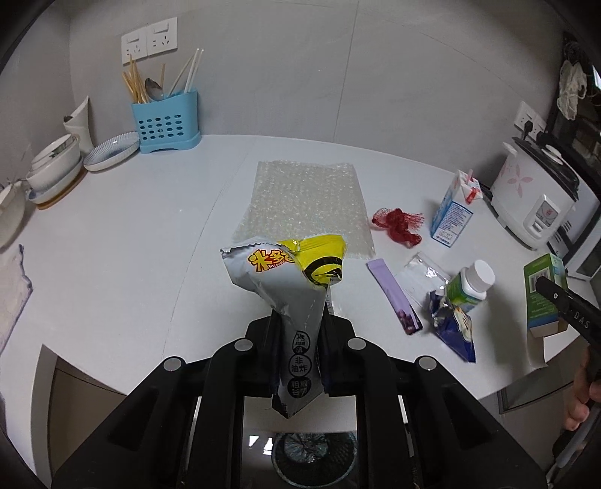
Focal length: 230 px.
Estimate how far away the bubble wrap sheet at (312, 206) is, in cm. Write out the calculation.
Actual size ≈ 17.9 cm
Endpoints: (251, 198), (366, 213)
Size in pixels = √((366 - 251)² + (213 - 198)²) = 116 px
Depth = focal length · actual size / size in pixels = 230 · 17.9 / 116 = 35.5 cm
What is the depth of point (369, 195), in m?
0.380
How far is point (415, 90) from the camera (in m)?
0.383
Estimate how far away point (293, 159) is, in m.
0.434
